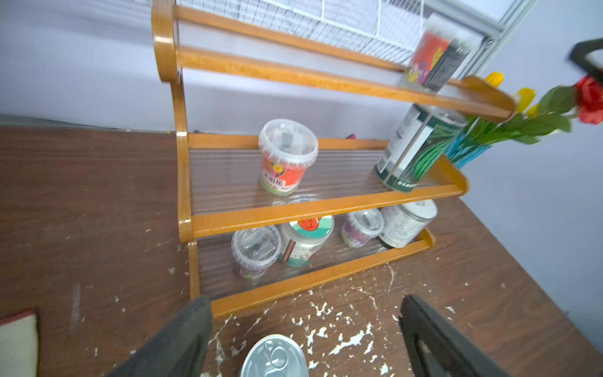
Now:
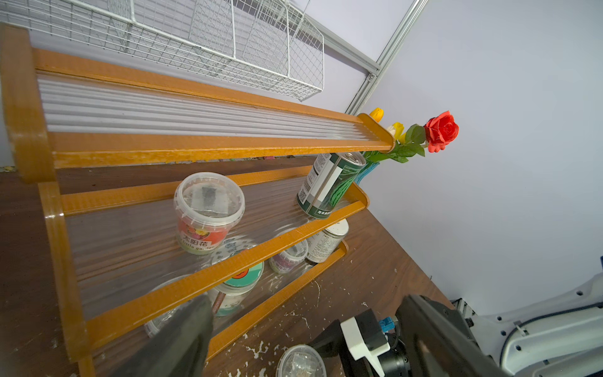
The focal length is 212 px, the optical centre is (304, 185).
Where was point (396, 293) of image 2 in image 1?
[500, 312]
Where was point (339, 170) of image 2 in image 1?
[429, 130]
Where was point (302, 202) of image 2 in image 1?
[381, 170]
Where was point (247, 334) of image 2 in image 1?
[312, 291]
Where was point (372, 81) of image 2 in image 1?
[491, 47]
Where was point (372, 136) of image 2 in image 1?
[481, 100]
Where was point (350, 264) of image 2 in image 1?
[436, 261]
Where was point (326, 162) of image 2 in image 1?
[412, 123]
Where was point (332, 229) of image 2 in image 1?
[415, 210]
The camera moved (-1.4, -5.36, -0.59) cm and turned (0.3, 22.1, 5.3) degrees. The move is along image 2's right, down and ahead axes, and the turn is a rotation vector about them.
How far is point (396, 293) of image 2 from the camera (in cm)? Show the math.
Match in image 1: (500, 312)
Lens distortion: small, but non-square pixels can throw off triangulation
Depth by eye ~ 58.4 cm
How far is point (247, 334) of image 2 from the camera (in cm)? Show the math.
Match in image 1: (312, 291)
Lens distortion: small, but non-square pixels can throw off triangulation
Depth by eye ~ 34.8 cm
